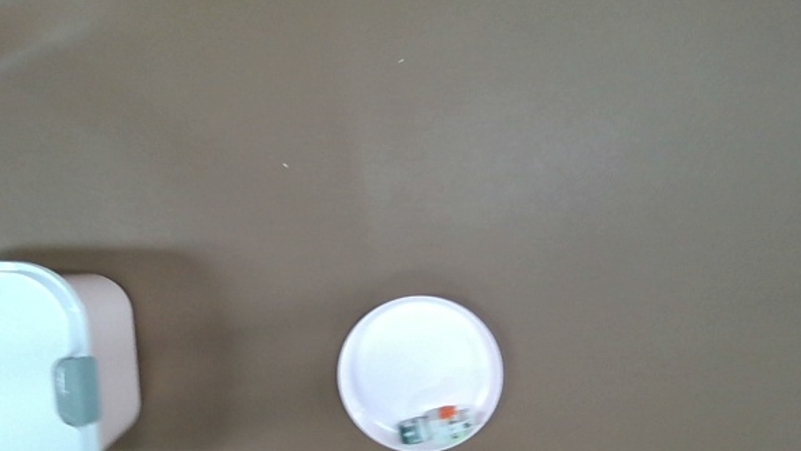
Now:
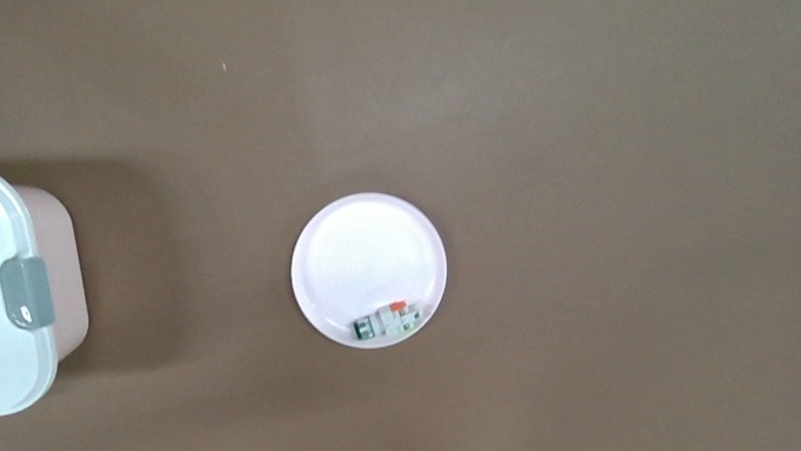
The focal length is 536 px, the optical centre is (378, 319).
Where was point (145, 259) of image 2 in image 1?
[197, 347]
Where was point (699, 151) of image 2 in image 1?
[796, 262]
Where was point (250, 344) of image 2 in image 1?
[293, 437]
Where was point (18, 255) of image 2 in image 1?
[72, 354]
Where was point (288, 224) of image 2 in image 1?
[339, 320]
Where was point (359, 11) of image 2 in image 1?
[422, 113]
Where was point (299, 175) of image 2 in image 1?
[353, 273]
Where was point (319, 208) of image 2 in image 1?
[370, 309]
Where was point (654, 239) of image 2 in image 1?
[739, 356]
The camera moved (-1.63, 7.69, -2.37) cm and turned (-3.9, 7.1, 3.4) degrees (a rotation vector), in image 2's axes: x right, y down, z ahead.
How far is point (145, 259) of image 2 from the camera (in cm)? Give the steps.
Same point in image 1: (197, 347)
Lens distortion: small
Corrected for the turn = (197, 347) rotated by (3.9, -7.1, -3.4) degrees = (121, 324)
Shift in y = 324 - 259 = 65 px
Pixels from centre = 324 - 319 = 5 px
Depth = (focal length · move down - pixels from centre · move ahead) / shift = (536 · 7.69 - 5 · (-2.37)) / 65 = (4121.84 - (-11.85)) / 65 = 4133.69 / 65 = 63.6 cm
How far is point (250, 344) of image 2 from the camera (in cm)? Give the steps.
Same point in image 1: (293, 437)
Lens distortion: small
Corrected for the turn = (293, 437) rotated by (3.9, -7.1, -3.4) degrees = (231, 409)
Shift in y = 409 - 344 = 65 px
Pixels from centre = 409 - 319 = 90 px
Depth = (focal length · move down - pixels from centre · move ahead) / shift = (536 · 7.69 - 90 · (-2.37)) / 65 = (4121.84 - (-213.3)) / 65 = 4335.14 / 65 = 66.7 cm
